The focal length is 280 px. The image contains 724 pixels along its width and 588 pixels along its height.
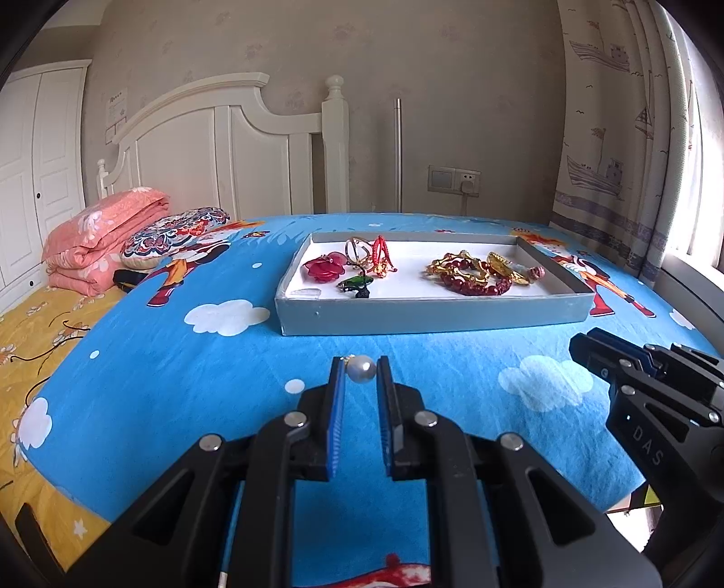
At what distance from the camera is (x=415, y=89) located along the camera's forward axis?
70.5 centimetres

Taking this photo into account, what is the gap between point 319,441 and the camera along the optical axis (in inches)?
2.87

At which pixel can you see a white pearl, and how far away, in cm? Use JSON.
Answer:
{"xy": [360, 369], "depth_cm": 12.3}

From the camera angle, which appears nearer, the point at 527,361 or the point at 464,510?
the point at 464,510

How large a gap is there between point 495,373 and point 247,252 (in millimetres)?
355

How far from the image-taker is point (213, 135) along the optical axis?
2.715 ft

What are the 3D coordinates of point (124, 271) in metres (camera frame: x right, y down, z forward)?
(-0.706, -0.080, 0.607)

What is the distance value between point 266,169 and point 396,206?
47.6 cm

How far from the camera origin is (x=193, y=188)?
0.944 meters

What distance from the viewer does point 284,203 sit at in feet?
3.016

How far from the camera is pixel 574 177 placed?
50.2cm

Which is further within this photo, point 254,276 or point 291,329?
point 254,276

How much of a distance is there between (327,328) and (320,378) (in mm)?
45

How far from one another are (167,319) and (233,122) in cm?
91.6

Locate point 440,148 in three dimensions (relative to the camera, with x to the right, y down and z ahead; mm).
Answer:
(257, -485, 785)

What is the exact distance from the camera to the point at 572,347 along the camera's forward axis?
135 millimetres

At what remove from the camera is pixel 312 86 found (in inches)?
29.35

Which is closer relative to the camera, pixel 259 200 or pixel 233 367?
pixel 233 367
